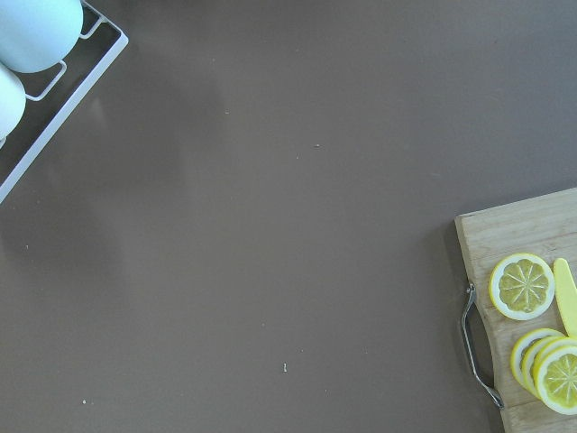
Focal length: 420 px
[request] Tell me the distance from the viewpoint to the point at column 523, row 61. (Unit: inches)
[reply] 15.5 inches.
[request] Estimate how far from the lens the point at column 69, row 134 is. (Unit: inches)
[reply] 15.5 inches.
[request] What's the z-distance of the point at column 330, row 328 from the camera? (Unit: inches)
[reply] 15.2 inches.
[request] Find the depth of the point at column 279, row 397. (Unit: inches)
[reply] 15.1 inches.
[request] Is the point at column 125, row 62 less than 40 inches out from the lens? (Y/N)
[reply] Y.
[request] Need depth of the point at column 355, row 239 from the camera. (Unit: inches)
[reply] 15.3 inches.
